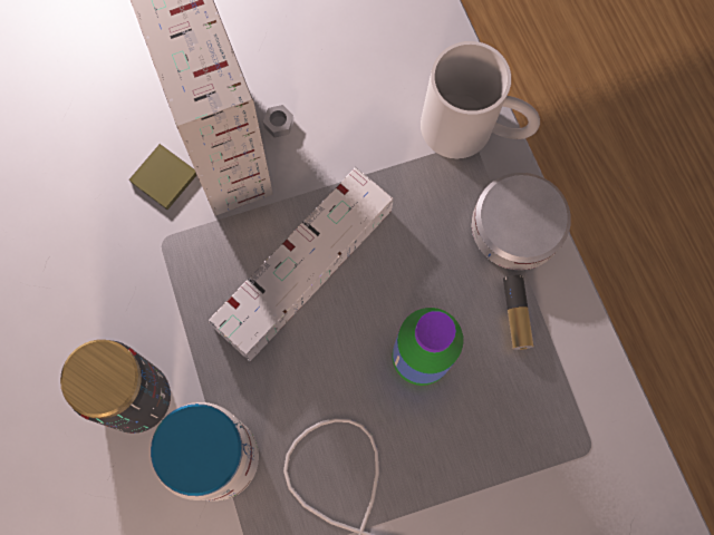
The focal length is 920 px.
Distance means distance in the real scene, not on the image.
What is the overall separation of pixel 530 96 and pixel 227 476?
1140 millimetres

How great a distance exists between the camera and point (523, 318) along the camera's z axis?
2.703ft

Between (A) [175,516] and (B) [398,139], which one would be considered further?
(B) [398,139]

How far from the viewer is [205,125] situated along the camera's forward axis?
0.673 m

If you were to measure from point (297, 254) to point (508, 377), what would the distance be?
0.218m

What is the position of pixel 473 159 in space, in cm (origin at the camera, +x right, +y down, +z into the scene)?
(11.0, -10.2, 88.0)

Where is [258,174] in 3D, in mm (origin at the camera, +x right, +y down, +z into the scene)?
(-86, -82, 804)

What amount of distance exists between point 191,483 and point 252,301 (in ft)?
0.607

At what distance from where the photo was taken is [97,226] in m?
0.857

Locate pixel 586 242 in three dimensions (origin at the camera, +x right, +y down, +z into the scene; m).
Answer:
(0.387, -0.042, 1.576)

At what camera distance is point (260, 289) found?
2.645 feet

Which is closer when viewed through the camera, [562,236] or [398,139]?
[562,236]

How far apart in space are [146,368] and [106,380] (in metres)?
0.040

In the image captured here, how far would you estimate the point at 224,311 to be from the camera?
0.800 m

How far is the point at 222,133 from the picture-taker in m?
0.696

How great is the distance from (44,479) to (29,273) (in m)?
0.189

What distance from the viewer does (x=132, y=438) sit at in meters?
0.809

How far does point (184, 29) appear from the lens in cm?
67.6

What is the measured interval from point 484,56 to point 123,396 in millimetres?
420

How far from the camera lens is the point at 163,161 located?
864 mm
